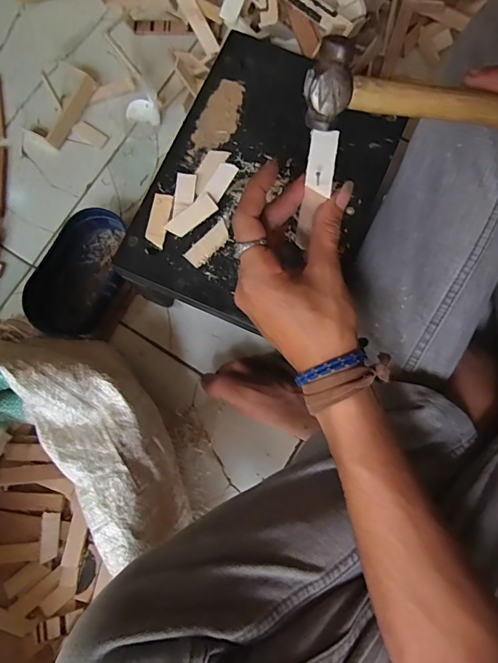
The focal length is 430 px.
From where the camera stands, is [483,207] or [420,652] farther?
[483,207]

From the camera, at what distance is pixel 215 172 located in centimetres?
40.5

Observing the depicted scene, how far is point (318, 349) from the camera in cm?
28.6

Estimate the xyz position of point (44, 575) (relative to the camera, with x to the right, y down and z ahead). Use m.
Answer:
(-0.222, 0.265, 0.463)

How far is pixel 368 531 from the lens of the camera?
271 millimetres

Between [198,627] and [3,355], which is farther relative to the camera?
[3,355]

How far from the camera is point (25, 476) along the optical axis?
474 mm

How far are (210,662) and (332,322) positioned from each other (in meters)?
0.209

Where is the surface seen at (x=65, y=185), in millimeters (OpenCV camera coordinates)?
(-238, -190, 555)

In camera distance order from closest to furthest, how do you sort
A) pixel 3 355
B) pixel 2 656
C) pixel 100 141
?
pixel 3 355 → pixel 2 656 → pixel 100 141

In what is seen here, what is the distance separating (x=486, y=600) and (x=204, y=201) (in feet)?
1.204

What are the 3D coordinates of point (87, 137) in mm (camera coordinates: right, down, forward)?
(-213, -256, 563)

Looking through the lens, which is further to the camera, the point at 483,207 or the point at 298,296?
the point at 483,207

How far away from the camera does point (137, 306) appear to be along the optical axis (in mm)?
526

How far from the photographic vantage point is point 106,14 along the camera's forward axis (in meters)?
0.585

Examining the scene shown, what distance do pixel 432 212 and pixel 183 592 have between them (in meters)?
0.359

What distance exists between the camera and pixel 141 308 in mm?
526

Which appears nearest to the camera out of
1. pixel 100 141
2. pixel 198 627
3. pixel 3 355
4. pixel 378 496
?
pixel 198 627

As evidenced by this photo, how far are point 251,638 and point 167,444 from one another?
0.691 ft

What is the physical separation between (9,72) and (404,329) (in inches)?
24.13

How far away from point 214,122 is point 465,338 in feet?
1.040

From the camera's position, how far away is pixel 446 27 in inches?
21.99

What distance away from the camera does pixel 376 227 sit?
428 millimetres
